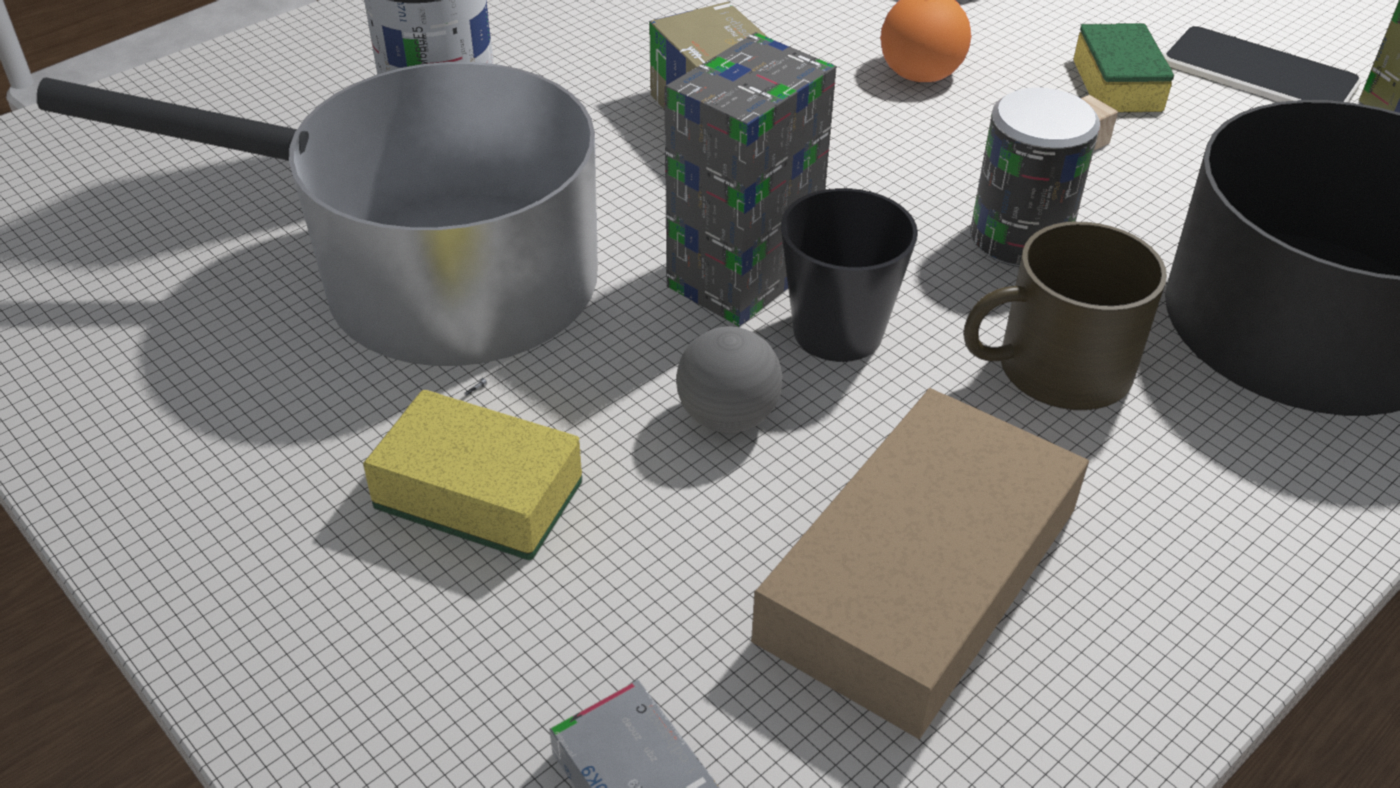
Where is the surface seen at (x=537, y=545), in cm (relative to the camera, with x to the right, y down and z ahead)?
(-9.4, 8.8, 77.8)

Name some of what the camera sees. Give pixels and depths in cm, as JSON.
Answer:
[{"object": "box", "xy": [918, 559], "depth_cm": 72.2}, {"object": "sponge", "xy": [1123, 66], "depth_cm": 111.7}]

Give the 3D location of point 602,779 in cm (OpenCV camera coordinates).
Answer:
(-4.7, 18.7, 64.9)

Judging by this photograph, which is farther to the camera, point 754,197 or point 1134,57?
point 1134,57

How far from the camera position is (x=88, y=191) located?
1036mm

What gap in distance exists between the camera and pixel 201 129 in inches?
34.79

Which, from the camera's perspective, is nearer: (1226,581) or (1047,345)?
(1226,581)

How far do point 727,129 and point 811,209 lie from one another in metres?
0.097

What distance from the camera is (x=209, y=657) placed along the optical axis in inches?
28.62

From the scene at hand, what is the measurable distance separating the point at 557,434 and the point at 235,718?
0.235 metres

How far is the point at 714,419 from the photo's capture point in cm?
82.0

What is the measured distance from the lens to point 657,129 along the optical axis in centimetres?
110.7

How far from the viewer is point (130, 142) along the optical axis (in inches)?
42.74

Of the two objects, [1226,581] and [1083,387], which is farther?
[1083,387]

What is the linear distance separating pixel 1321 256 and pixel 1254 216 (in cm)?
5.6

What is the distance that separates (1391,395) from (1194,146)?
31.5 centimetres

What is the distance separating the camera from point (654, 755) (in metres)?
0.659

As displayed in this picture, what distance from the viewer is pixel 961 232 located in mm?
1009
